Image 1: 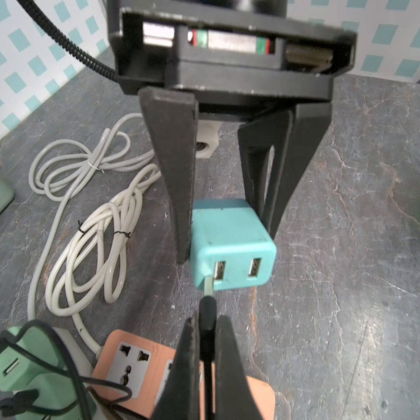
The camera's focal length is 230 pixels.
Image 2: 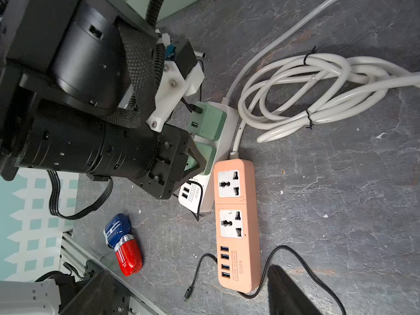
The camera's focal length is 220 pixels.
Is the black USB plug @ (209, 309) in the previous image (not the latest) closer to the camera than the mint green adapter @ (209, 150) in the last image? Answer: yes
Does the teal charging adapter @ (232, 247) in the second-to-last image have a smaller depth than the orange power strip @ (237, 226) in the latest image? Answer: yes
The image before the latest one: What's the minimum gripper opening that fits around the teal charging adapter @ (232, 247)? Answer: 4.0 centimetres
